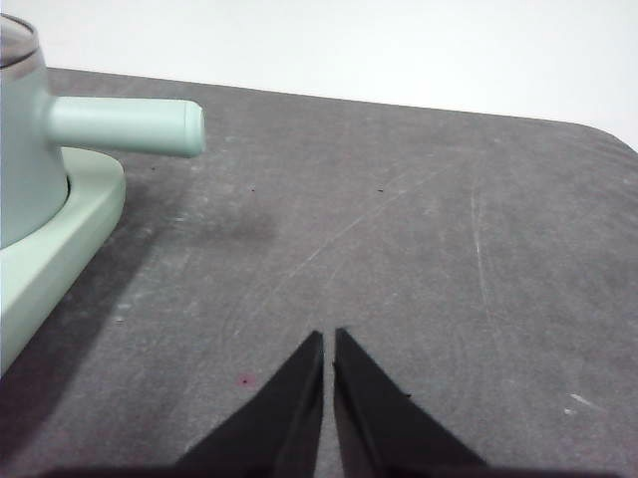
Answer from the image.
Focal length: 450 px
[request] The lid — how much sideways and how much up or down to line up?
[reply] 170 millimeters to the left, 86 millimeters up
[request] What's the forward offset of the lid from the fingertips along the tool axis?
[reply] 165 millimeters
